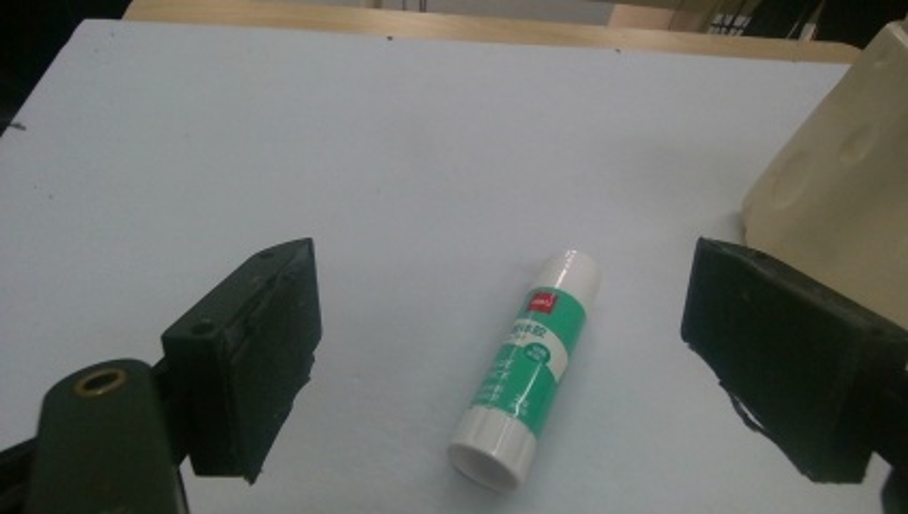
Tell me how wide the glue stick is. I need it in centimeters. 2.1
